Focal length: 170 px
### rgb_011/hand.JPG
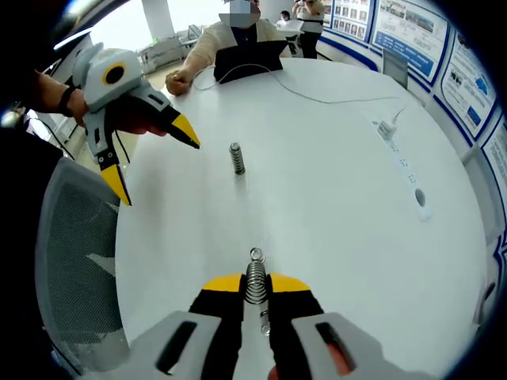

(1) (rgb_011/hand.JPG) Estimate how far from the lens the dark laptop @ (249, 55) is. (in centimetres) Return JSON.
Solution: {"estimate_cm": 35.5}
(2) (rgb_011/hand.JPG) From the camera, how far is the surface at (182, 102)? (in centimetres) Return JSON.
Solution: {"estimate_cm": 37.2}
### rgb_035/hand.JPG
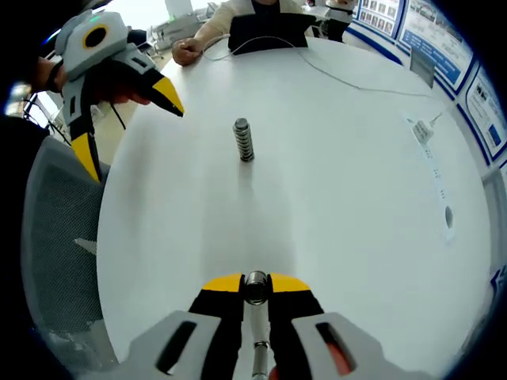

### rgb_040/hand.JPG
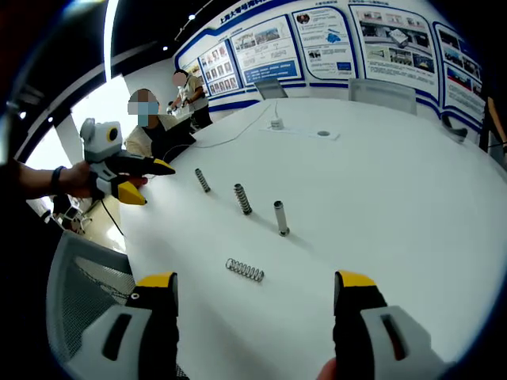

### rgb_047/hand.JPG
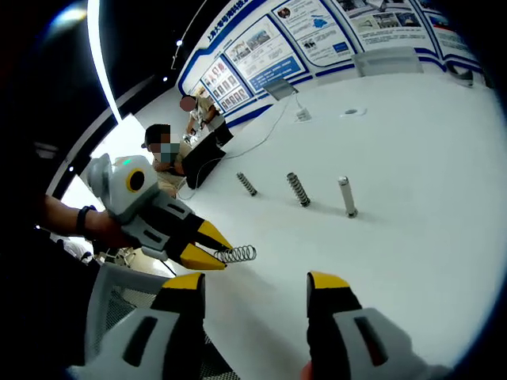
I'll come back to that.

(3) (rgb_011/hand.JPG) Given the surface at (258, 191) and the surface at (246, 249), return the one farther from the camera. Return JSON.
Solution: {"estimate": "surface at (258, 191)"}
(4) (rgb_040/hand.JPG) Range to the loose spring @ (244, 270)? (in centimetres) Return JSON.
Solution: {"estimate_cm": 19.5}
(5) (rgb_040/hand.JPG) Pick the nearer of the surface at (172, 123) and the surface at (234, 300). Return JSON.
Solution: {"estimate": "surface at (234, 300)"}
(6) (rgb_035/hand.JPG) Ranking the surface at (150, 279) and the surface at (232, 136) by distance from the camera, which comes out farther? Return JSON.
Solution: {"estimate": "surface at (232, 136)"}
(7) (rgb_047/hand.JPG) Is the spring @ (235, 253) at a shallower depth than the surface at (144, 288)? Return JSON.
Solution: {"estimate": true}
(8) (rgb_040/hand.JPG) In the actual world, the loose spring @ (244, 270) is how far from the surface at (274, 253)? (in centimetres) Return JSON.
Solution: {"estimate_cm": 4.6}
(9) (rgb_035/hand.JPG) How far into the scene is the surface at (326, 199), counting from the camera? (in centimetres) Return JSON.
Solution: {"estimate_cm": 16.7}
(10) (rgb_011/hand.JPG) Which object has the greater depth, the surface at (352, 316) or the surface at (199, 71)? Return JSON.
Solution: {"estimate": "surface at (199, 71)"}
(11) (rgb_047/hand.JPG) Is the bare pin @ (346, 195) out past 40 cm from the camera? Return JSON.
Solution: {"estimate": false}
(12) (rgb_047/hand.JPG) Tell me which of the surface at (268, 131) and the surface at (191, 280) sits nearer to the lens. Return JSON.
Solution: {"estimate": "surface at (191, 280)"}
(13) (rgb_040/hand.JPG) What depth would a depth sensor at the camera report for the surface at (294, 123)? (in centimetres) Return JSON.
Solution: {"estimate_cm": 56.1}
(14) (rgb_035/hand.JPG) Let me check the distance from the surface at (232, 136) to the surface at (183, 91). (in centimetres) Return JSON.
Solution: {"estimate_cm": 17.9}
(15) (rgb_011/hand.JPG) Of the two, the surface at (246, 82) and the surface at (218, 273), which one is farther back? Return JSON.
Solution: {"estimate": "surface at (246, 82)"}
